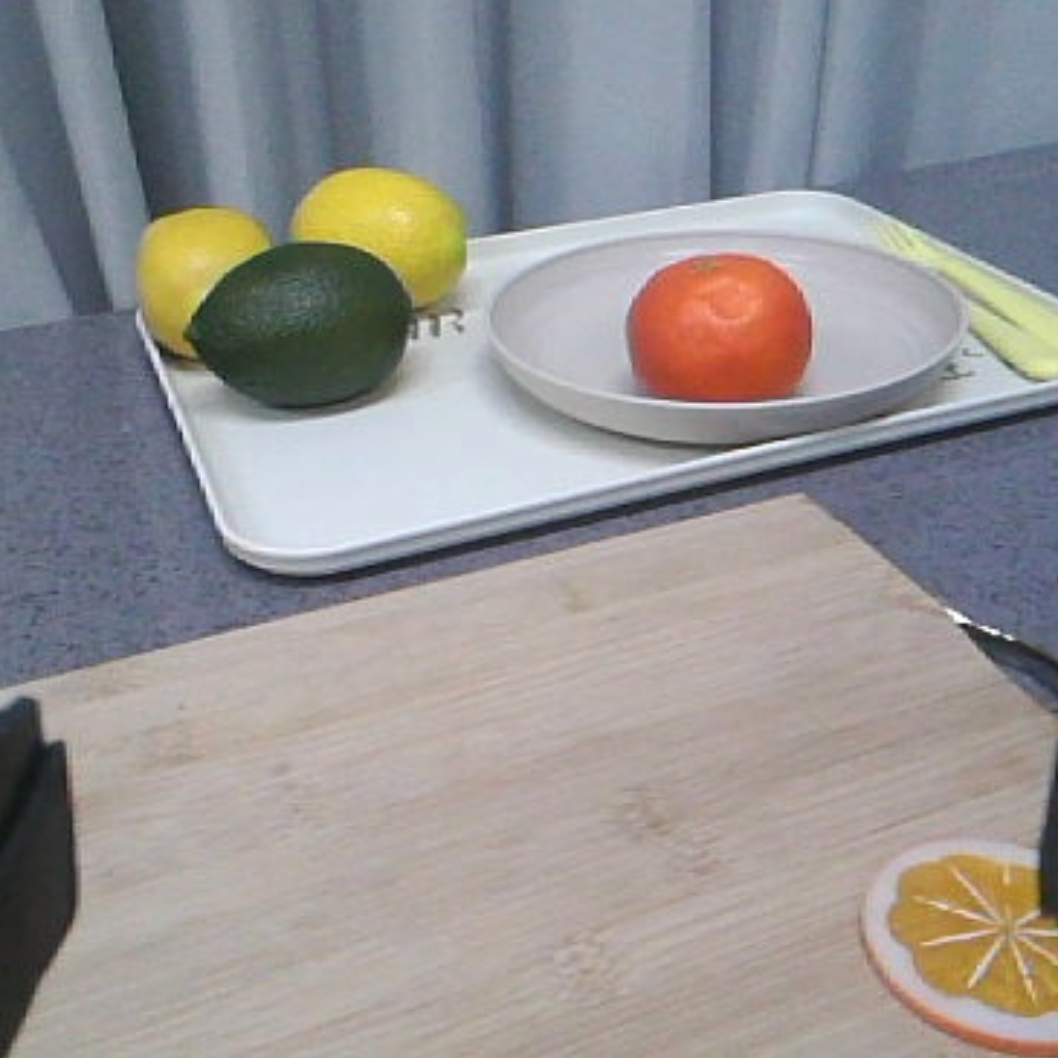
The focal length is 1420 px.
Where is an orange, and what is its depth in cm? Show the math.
Position in the image: (717, 328)
Edges: (627, 327), (810, 327)
Apparent size = 810 - 627 = 183 px
Real size ≈ 6.8 cm
Distance from the camera = focal length * real size / apparent size = 1420 * 6.8 / 183 = 52.8 cm
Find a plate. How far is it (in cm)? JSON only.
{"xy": [885, 314], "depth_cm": 62.2}
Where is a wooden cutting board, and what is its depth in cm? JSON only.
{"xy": [479, 871], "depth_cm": 33.0}
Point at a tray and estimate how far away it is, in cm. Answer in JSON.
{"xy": [447, 459], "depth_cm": 53.6}
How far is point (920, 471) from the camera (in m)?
0.52
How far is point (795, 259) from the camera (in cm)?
66.5
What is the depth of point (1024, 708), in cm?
37.2
